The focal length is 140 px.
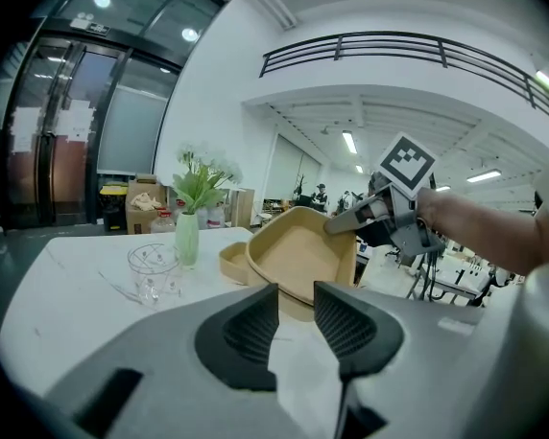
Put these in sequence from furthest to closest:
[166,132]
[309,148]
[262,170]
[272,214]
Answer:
[309,148]
[272,214]
[262,170]
[166,132]

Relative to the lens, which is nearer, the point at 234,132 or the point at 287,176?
the point at 234,132

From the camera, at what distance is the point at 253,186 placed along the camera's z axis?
11.024 feet

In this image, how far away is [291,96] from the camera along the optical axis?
6.046ft

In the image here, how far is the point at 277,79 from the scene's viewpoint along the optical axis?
1.78 meters

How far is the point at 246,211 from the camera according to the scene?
10.653 feet

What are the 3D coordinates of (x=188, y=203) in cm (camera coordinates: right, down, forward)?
(-18.4, -3.2, 29.0)

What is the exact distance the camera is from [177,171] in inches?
80.57

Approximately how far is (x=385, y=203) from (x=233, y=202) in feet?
8.57

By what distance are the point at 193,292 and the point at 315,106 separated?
326.2cm

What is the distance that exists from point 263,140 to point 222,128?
1083mm

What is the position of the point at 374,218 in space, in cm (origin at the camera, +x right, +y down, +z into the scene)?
(13.7, -0.1, 17.1)

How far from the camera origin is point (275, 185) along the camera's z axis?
412.2 centimetres

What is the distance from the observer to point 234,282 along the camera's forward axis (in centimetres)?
31.3

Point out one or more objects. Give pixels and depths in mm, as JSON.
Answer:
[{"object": "held container", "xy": [302, 254], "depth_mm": 228}]

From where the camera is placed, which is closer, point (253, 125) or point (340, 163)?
point (253, 125)

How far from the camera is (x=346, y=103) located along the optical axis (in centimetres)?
189.7

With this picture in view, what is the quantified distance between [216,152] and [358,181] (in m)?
5.40
